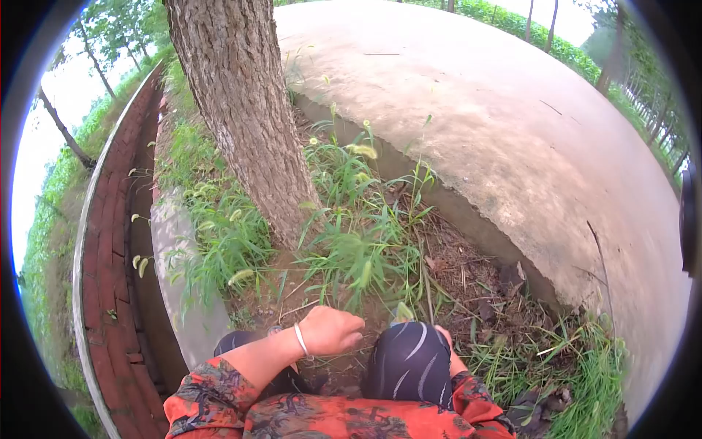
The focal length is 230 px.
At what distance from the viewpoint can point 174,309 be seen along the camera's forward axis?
2.364ft

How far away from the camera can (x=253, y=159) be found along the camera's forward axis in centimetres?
36.2

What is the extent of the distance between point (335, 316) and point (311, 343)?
0.194 ft

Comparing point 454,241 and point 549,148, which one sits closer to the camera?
point 454,241

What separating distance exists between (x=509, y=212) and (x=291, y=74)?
49.38 inches

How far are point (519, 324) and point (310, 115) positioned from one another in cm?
128.6

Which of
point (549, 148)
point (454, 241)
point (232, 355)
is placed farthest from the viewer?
point (549, 148)

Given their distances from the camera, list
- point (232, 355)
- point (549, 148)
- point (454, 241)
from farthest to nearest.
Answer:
point (549, 148), point (454, 241), point (232, 355)

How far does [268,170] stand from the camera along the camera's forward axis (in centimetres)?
40.0

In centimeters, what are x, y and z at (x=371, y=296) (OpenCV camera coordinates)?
(5.1, 24.7, 70.8)

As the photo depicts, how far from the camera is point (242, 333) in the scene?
1.126ft

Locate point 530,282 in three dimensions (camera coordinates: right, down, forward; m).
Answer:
(0.557, 0.196, 0.542)

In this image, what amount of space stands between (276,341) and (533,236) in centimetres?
75.9

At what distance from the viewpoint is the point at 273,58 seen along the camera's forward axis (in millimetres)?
257

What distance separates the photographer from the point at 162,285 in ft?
2.519

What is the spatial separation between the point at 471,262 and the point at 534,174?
499 millimetres

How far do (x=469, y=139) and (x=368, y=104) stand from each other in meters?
0.485

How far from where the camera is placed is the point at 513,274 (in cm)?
57.9

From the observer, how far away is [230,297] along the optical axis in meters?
0.772

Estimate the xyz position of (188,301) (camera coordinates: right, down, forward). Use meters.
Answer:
(-0.557, 0.267, 0.560)

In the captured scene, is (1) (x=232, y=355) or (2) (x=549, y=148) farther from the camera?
(2) (x=549, y=148)

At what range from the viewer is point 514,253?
572mm
